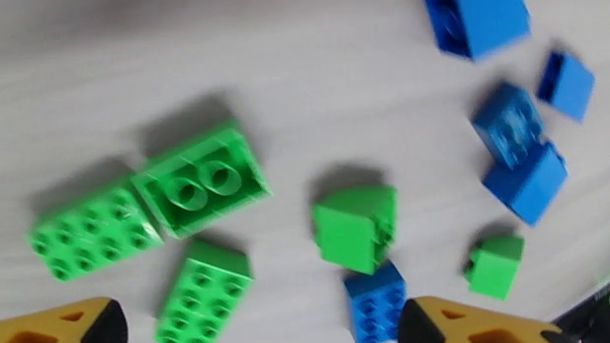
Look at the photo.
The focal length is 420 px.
Q: Turned upside down, would this picture show the blue lego at 479,14 on the gripper's left?
A: Yes.
Q: In the camera's view, which direction should the gripper travel to get farther from the blue brick at 509,125, left or right?
A: Left.
Q: If a loop walks image rows from top to bottom, which of the green brick at 213,281 or the blue lego at 479,14 does it hit last?
A: The green brick.
Q: Suppose a robot labels objects in order along a horizontal pass, and the green brick at 213,281 gets a later label than the blue lego at 479,14. Did it start at the left or right?
A: Right.
Q: If the camera were pointing due north, would the green brick at 213,281 be west or east of the blue brick at 509,125?
A: West.
